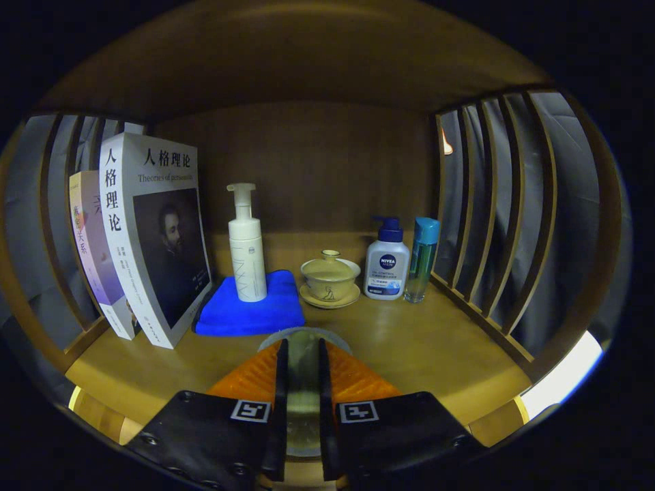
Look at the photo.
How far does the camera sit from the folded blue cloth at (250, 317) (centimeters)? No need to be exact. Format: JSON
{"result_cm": 24}
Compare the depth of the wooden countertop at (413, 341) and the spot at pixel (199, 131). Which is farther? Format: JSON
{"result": "spot at pixel (199, 131)"}
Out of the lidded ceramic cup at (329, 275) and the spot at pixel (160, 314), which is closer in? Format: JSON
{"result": "spot at pixel (160, 314)"}
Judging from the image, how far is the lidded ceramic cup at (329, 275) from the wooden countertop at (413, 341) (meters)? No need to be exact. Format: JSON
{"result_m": 0.14}
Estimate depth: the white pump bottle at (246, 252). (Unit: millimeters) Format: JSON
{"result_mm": 267}
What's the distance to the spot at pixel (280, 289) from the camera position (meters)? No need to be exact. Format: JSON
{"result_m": 0.32}
